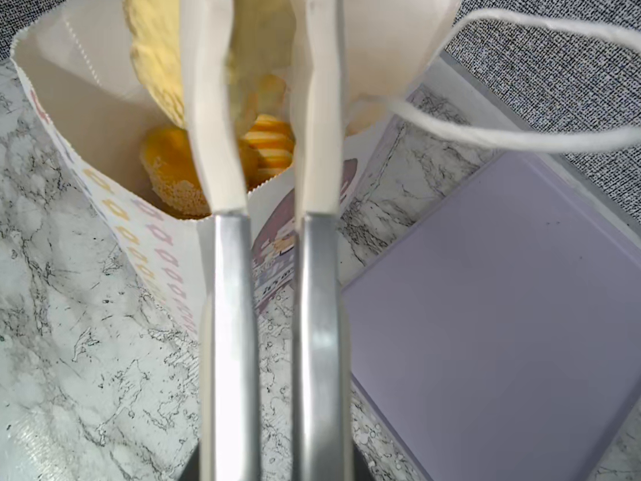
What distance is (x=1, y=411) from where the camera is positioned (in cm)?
31.6

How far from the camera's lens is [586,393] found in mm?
436

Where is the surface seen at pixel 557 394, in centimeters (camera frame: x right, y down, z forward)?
(23.9, 14.7, 42.8)

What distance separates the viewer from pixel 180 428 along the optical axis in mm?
342

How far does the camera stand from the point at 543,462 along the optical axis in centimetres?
39.8

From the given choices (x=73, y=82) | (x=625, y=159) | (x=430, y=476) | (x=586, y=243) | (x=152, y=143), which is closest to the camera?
(x=73, y=82)

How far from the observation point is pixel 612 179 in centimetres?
57.6

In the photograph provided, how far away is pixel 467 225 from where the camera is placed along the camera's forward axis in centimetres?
49.0

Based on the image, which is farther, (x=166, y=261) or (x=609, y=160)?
(x=609, y=160)

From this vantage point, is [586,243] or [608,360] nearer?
[608,360]

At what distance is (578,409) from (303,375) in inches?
18.41

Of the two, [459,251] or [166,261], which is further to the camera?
[459,251]

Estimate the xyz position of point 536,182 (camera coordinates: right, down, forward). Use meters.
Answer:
(0.278, -0.072, 0.540)

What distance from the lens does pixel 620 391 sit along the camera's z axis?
1.463 ft

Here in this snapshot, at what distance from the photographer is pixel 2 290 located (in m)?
0.353

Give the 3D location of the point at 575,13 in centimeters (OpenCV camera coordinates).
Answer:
(31.5, -26.8, 51.7)

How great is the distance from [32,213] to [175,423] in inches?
10.33

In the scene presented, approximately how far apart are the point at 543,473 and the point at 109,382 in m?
0.417

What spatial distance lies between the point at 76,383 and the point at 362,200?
0.355 m

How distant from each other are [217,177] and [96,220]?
40.1cm

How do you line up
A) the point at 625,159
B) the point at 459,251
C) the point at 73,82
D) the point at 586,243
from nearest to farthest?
the point at 73,82 → the point at 459,251 → the point at 586,243 → the point at 625,159

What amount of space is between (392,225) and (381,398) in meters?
0.184

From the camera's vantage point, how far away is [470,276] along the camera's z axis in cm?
46.2
